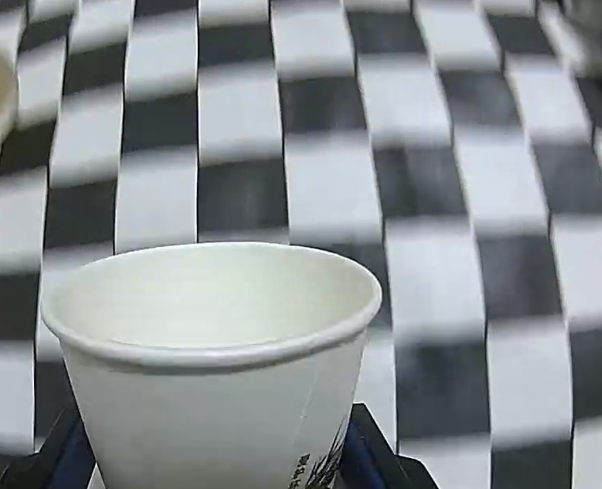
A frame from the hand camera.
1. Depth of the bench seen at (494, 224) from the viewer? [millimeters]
It's about 169 mm away.
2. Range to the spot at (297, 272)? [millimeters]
The camera is 114 mm from the spot at (297, 272).
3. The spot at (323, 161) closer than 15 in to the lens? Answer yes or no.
yes
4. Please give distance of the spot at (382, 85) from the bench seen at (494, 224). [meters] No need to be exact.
Just about 0.07 m.
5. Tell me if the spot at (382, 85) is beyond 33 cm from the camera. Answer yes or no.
no
